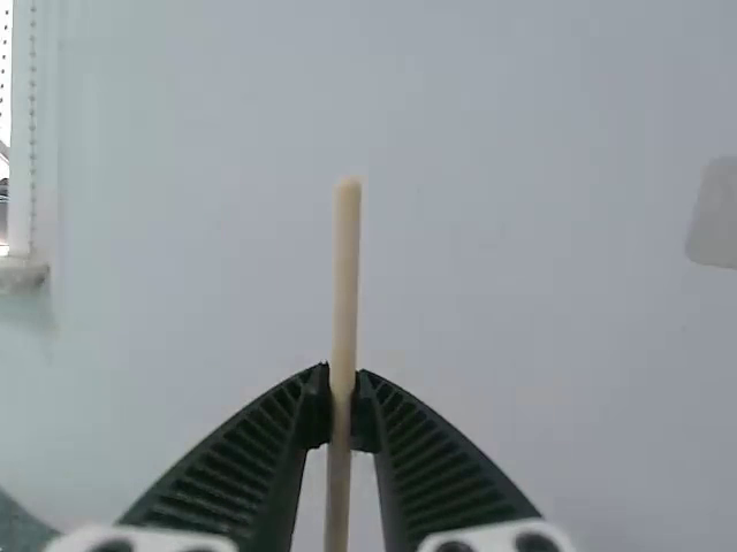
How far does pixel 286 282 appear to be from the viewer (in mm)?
390

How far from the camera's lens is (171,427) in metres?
0.444

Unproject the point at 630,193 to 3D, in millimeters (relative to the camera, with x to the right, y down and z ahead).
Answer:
(143, -47, 298)

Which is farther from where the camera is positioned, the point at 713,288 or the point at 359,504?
the point at 359,504

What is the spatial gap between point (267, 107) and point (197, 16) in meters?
0.105

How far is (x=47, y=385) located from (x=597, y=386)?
0.490 metres

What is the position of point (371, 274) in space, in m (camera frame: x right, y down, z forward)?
(-0.006, -0.002, 0.361)

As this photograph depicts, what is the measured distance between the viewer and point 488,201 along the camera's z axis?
1.071 feet

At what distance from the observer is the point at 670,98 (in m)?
0.288

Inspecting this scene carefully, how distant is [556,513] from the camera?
1.063 ft

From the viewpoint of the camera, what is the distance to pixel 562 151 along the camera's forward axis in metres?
0.312

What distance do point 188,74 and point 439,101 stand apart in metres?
0.216

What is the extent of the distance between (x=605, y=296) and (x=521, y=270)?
0.049 meters

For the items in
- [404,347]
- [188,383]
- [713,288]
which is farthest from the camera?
[188,383]

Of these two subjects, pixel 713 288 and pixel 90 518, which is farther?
pixel 90 518

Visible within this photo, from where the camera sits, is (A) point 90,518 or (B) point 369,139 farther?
(A) point 90,518

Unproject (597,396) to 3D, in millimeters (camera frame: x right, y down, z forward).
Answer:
(128, 71, 308)

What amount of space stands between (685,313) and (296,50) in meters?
0.312

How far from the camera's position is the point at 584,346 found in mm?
309

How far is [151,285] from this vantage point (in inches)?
17.52

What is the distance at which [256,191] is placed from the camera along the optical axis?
0.398 meters

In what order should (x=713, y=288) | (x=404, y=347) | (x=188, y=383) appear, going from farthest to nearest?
(x=188, y=383) → (x=404, y=347) → (x=713, y=288)

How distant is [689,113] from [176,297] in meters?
0.386
